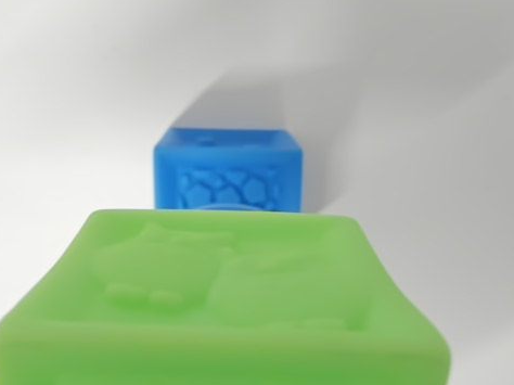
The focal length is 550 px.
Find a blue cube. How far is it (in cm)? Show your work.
Location: (230, 172)
Opposite edges: (154, 169), (301, 171)
Size in pixels = √((301 − 154)² + (171 − 169)²) = 147 px
True size ≈ 5.3 cm
Distance from the camera = focal length × true size / size in pixels = 550 × 5.3 / 147 = 19.8 cm
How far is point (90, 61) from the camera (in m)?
0.236
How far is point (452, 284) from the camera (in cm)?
26.6
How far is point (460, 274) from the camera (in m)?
0.264
